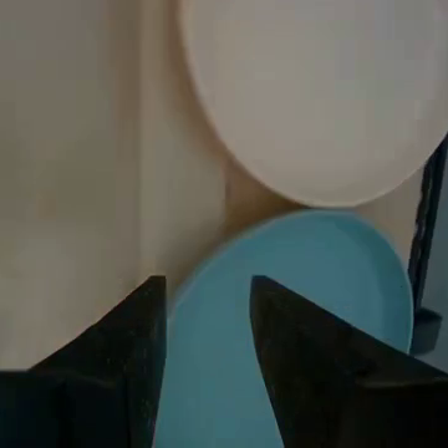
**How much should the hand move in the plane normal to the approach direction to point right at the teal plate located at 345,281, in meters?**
right by 0.094m; down by 0.063m

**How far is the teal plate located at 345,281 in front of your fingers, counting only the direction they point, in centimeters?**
about 12.9cm

